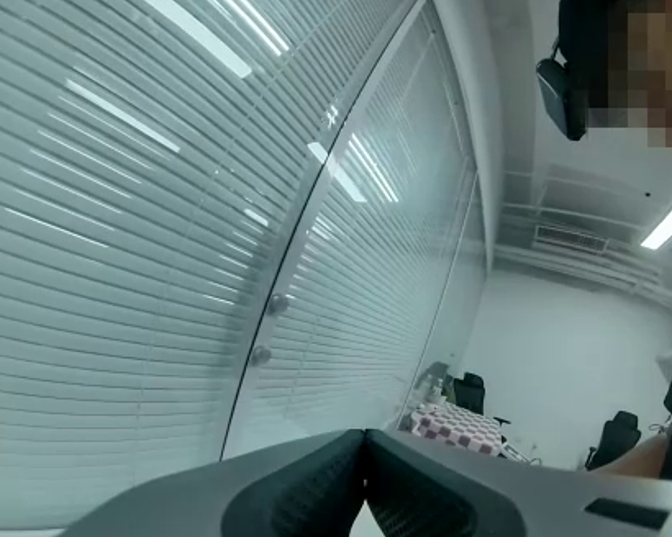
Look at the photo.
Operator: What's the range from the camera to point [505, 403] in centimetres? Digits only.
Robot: 278
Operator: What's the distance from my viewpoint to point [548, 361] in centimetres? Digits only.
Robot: 270
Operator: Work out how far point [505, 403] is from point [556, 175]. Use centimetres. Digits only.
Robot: 322
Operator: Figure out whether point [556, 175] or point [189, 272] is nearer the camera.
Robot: point [189, 272]
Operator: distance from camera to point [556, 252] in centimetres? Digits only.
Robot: 270
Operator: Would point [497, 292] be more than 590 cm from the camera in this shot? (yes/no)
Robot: No
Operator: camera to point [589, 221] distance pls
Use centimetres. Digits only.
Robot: 239
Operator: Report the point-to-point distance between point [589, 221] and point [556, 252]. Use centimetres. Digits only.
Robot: 65
